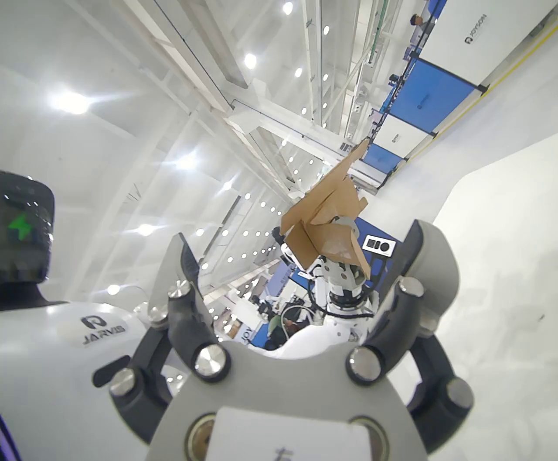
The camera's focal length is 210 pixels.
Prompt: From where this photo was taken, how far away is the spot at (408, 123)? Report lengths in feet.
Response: 14.3 feet

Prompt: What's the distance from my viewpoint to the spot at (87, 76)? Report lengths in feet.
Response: 9.1 feet

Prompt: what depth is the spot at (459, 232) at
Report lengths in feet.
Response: 1.8 feet

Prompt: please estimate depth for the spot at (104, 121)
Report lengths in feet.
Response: 10.6 feet

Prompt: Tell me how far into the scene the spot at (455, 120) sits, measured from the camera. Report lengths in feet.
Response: 11.6 feet

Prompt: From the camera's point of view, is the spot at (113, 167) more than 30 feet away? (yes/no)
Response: no

